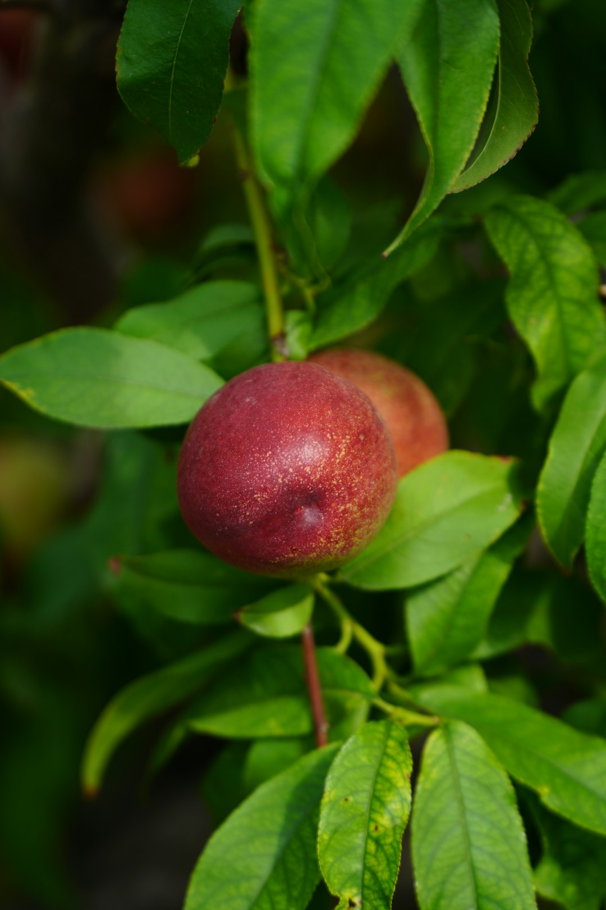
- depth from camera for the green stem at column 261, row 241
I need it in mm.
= 388
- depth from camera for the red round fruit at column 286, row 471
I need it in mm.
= 317
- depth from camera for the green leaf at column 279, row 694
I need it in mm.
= 372
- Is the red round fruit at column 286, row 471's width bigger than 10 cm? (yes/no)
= no
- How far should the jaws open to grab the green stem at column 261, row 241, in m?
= 0.005
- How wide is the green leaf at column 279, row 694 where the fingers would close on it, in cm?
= 2.5
